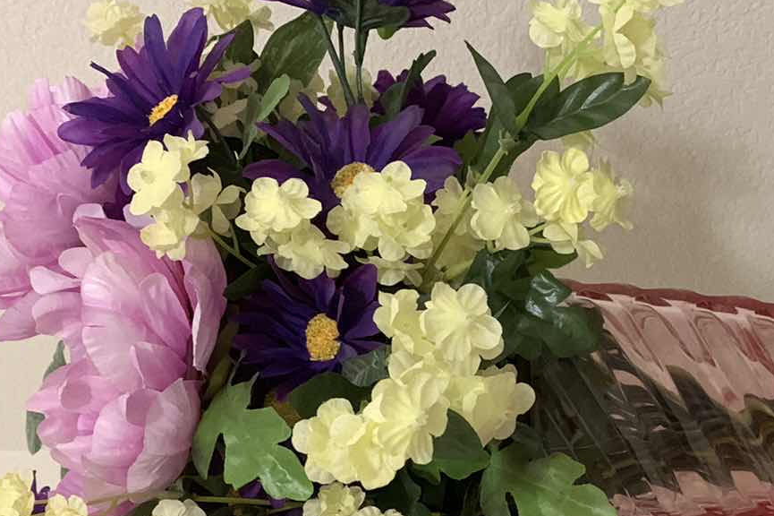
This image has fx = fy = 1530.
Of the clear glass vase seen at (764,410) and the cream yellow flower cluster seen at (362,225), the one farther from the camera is the clear glass vase.
